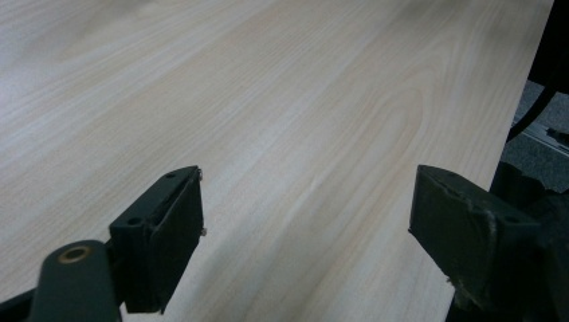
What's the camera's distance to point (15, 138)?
around 6 in
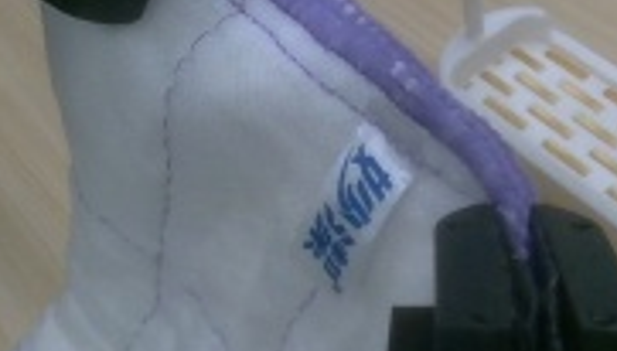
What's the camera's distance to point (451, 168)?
around 4 in
